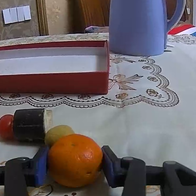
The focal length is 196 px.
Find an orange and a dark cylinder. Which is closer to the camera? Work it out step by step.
Orange: at (75, 163), depth ≈ 11.2 cm
Dark cylinder: at (30, 124), depth ≈ 18.1 cm
Comparison: 11.2 < 18.1
Closer: orange
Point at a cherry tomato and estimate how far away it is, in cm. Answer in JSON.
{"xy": [5, 126], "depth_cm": 19.3}
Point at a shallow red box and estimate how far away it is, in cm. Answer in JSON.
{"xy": [28, 83], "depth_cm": 28.2}
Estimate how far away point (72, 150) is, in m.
0.116
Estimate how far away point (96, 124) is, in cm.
21.5
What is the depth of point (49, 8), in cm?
119.4
